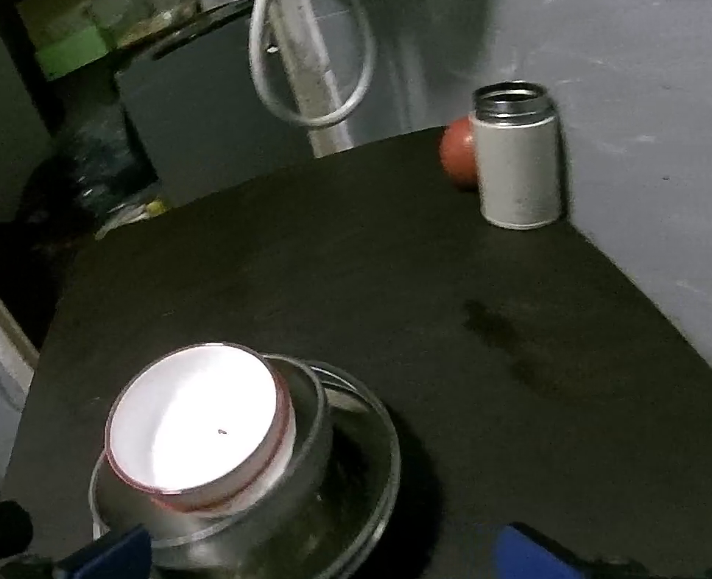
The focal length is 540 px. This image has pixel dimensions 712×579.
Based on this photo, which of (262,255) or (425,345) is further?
(262,255)

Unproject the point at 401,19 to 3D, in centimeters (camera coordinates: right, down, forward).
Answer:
(6.4, -37.0, 67.9)

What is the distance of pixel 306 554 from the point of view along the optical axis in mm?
213

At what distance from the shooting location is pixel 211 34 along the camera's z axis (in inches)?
41.12

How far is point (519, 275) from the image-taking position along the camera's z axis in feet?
1.30

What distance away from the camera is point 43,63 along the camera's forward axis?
164.4cm

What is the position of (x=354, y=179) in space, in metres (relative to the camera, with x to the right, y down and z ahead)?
(-0.001, -0.119, 0.585)

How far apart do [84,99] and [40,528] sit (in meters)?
1.93

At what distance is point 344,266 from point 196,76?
0.86m

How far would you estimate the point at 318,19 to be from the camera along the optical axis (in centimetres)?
77.9

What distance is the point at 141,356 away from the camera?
1.369 ft

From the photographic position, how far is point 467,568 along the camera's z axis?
226 mm

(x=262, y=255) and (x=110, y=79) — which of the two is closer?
(x=262, y=255)

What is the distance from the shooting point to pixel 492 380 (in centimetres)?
31.9

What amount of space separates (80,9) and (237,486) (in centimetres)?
207.9

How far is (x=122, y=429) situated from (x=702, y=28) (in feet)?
1.16

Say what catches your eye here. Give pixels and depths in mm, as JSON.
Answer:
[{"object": "steel plate", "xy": [369, 511], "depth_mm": 218}, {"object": "steel bowl", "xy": [296, 474], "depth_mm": 218}, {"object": "white steel-rimmed canister", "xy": [517, 168], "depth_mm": 417}, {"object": "dark table", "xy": [539, 400], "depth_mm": 299}, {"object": "red ball", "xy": [458, 153], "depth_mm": 485}]
